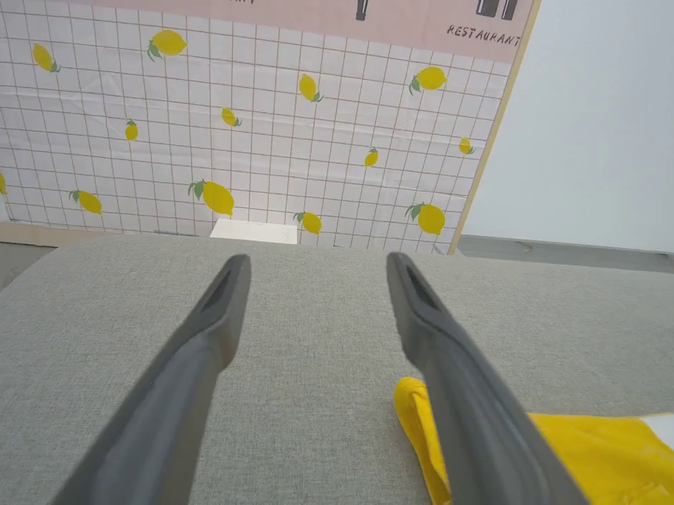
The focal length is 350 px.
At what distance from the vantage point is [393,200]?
0.95 m

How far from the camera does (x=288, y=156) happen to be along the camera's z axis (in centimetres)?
85.6

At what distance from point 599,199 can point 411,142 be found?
2.635ft

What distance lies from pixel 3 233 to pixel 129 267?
3.000ft

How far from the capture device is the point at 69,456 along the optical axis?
18.1 centimetres

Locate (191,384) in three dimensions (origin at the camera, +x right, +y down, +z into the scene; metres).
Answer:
(-0.029, 0.027, 0.067)

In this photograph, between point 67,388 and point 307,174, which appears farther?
point 307,174

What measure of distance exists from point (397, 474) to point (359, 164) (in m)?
0.77

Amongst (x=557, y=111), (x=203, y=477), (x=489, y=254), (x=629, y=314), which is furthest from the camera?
(x=489, y=254)

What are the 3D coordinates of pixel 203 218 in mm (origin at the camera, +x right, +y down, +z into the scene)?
(-372, -96, 919)

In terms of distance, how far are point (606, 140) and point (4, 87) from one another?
168.1 cm

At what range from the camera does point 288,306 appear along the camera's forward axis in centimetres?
32.4

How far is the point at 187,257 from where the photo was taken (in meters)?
0.38

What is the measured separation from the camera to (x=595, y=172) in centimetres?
117.8

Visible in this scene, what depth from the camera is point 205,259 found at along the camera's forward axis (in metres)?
0.38

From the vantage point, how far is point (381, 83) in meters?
0.80

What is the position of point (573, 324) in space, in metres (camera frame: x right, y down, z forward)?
(0.241, 0.073, 0.369)

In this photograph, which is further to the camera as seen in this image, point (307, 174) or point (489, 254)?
point (489, 254)

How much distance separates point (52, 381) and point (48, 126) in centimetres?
82.5

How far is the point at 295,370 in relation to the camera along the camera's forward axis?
0.26m

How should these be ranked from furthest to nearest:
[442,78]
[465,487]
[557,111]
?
[557,111] > [442,78] > [465,487]

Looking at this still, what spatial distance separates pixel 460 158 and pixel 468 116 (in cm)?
10.7

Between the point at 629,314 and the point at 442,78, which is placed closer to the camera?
the point at 629,314
